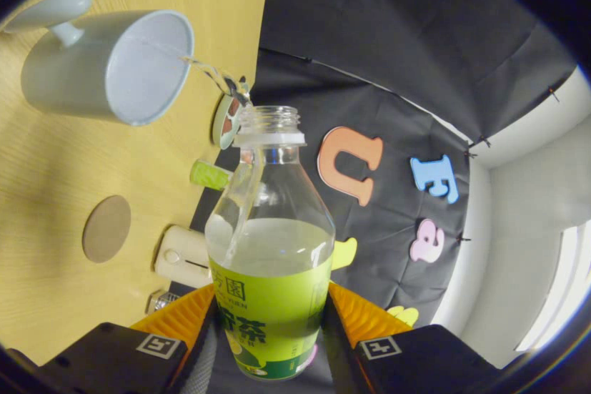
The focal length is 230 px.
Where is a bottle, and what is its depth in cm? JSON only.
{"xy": [269, 228], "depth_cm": 9.1}
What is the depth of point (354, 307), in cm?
9.9
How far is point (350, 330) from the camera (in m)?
0.080
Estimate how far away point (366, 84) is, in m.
0.877
